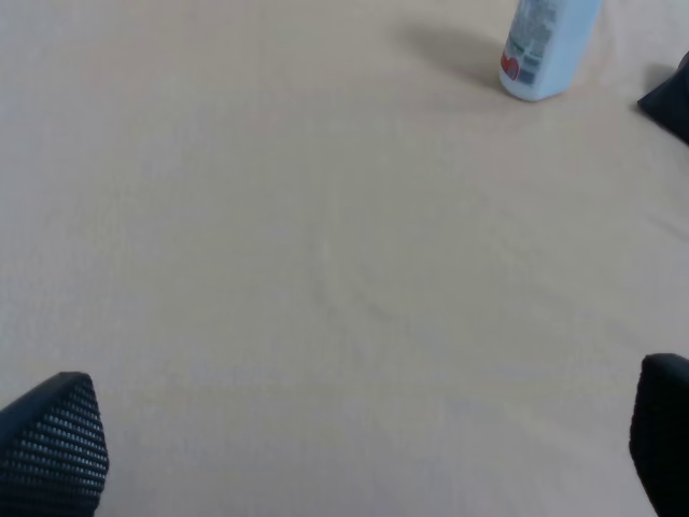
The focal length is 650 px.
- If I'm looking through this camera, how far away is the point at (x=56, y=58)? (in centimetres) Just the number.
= 52
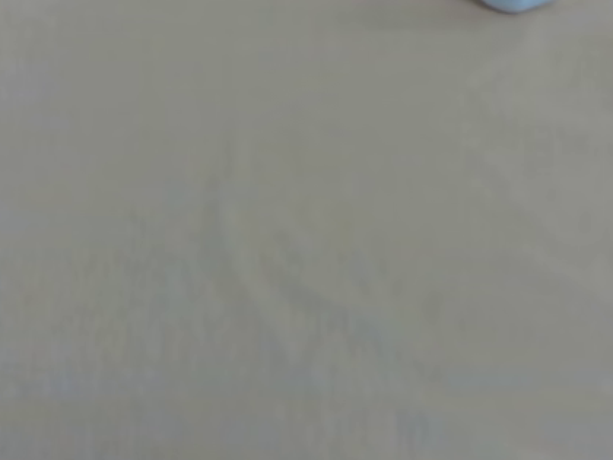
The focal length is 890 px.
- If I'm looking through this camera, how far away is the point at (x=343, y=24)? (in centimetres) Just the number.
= 50
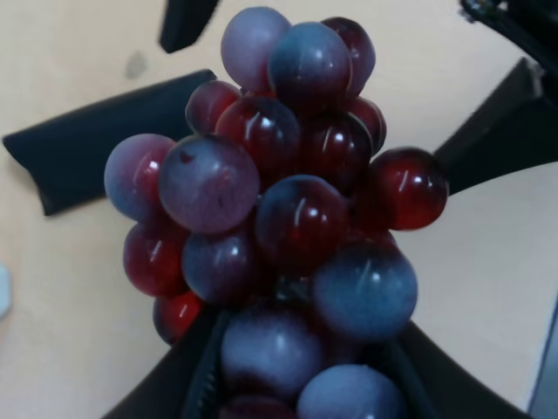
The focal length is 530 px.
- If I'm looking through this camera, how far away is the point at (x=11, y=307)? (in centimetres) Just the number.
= 44
